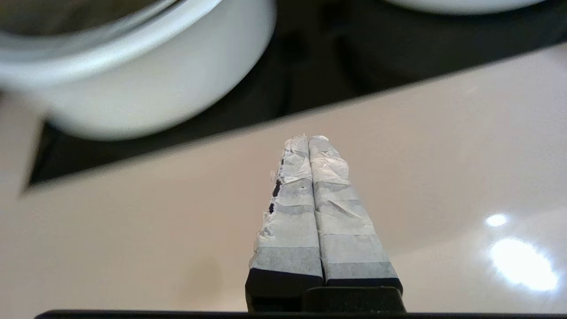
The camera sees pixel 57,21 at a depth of 252 mm.
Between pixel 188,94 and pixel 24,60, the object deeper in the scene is pixel 188,94.
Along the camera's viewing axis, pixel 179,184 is 309 mm out.
